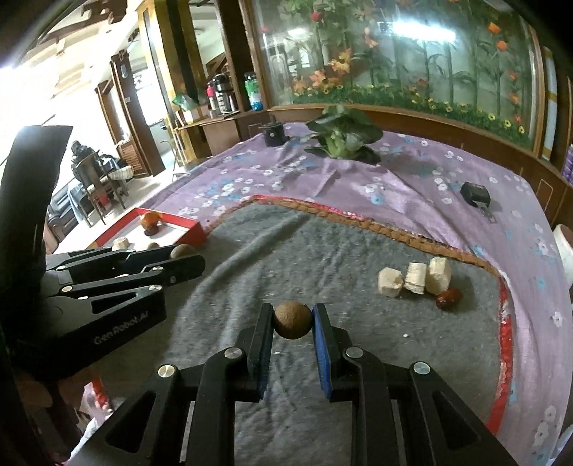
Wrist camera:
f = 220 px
range to point (202, 137) (mm):
1969
point (231, 97) or point (341, 85) farther away:
point (231, 97)
point (296, 414) distance from viewpoint (mm):
135
point (444, 243) observed depth (mm):
217
camera-to-point (348, 431) distance (mm):
119
camera range to point (259, 111) (mm):
1350
